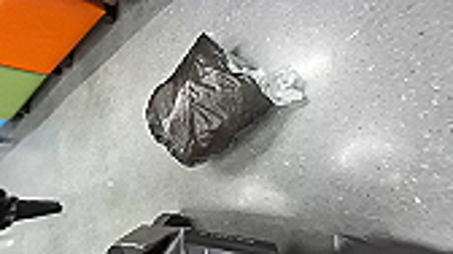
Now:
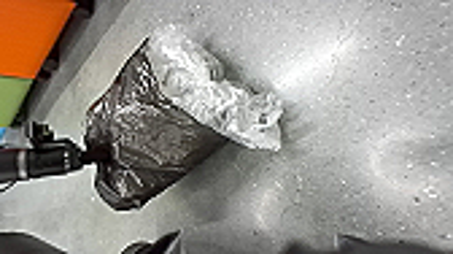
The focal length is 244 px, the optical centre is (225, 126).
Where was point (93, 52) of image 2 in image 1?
[114, 54]
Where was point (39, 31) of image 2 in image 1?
[67, 32]
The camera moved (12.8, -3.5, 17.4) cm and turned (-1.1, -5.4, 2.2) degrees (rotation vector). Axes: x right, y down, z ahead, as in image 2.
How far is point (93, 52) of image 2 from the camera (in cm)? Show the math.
In image 1: (114, 54)
Lens distortion: small
Corrected for the turn = (114, 54) rotated by (1.1, 5.4, -2.2) degrees = (138, 55)
Parallax in x = 138 - 93 = 45 px
Pixels from centre = 138 - 225 = -87 px
Depth = (focal length * move right - pixels from centre * move ahead) / parallax = (244 * 12.8 - (-87) * 17.4) / 45 = (3123.2 - (-1513.8)) / 45 = 4637 / 45 = 103.0 cm
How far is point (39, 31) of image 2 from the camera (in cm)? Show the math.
In image 1: (67, 32)
Lens distortion: small
Corrected for the turn = (67, 32) rotated by (1.1, 5.4, -2.2) degrees = (94, 37)
Parallax in x = 94 - 39 = 55 px
Pixels from centre = 94 - 225 = -131 px
Depth = (focal length * move right - pixels from centre * move ahead) / parallax = (244 * 12.8 - (-131) * 17.4) / 55 = (3123.2 - (-2279.4)) / 55 = 5402.6 / 55 = 98.2 cm
